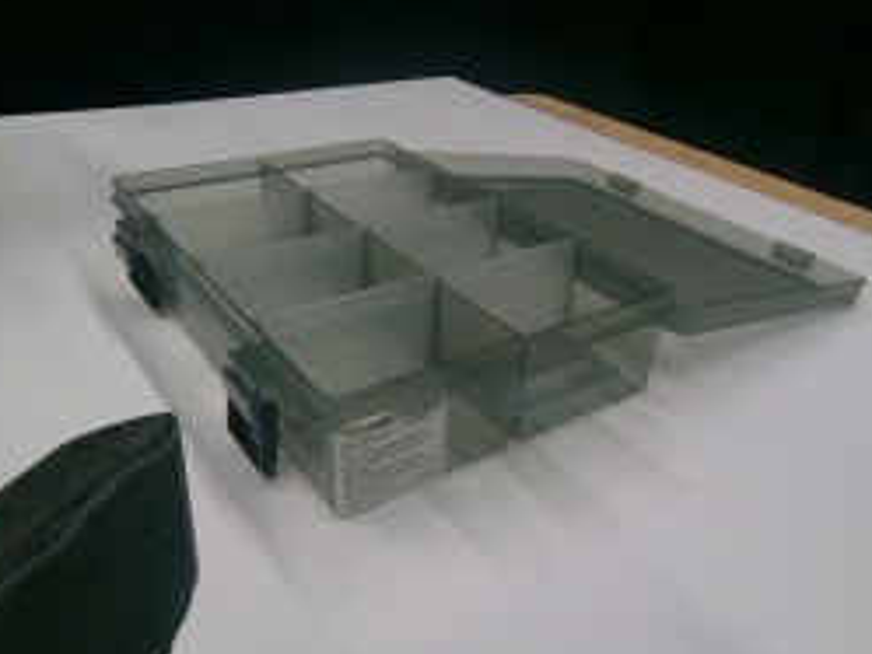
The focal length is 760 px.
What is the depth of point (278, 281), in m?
0.271
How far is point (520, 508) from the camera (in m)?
0.223
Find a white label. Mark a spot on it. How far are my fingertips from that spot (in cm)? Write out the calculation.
Where the fingertips would meet: at (552, 432), depth ~ 11.2 cm
White label: at (386, 452), depth ~ 20.8 cm
Ahead = object depth - fingertip depth = 20.8 - 11.2 = 9.6 cm
Right of the fingertips ~ -3.8 cm
Down from the fingertips ~ 1.1 cm
Total distance = sqrt(ahead**2 + right**2 + down**2) = sqrt(9.6**2 + (-3.8)**2 + 1.1**2) = 10.4 cm
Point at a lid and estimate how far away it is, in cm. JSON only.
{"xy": [744, 278], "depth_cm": 35.6}
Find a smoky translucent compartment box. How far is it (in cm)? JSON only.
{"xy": [425, 299], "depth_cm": 25.2}
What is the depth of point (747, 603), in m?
0.199
